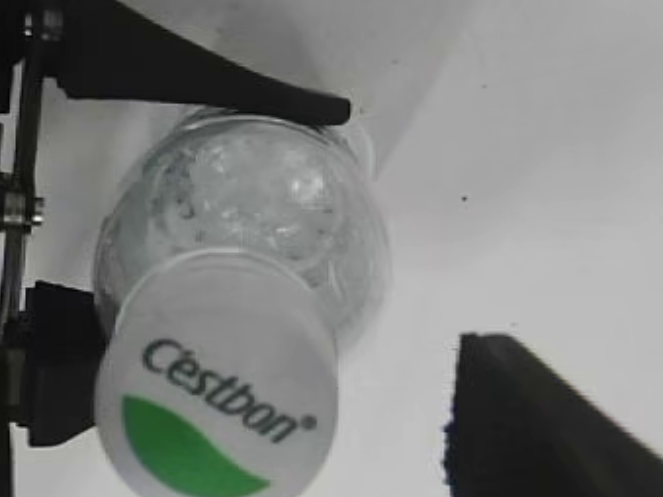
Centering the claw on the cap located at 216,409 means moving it 0.2 centimeters to the left and 0.1 centimeters up.
